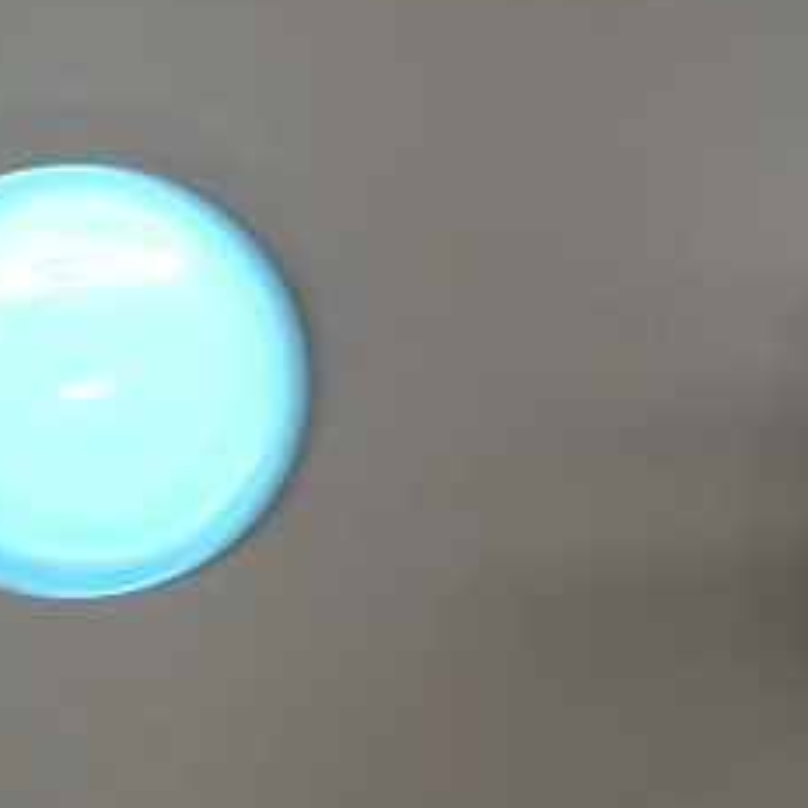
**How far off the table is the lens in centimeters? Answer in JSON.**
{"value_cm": 61.8}

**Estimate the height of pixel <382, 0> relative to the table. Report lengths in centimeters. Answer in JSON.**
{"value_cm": 0.0}

